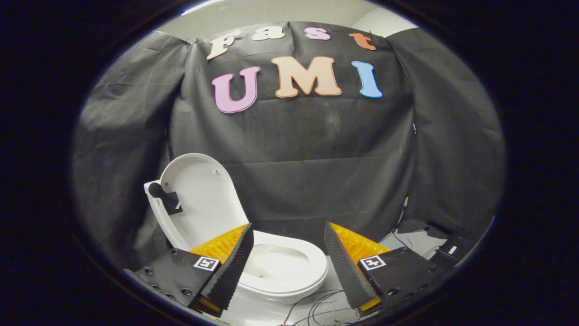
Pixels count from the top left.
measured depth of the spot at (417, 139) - 30 inches
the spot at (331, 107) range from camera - 28 inches
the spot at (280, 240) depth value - 19 inches
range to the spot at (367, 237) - 30 inches
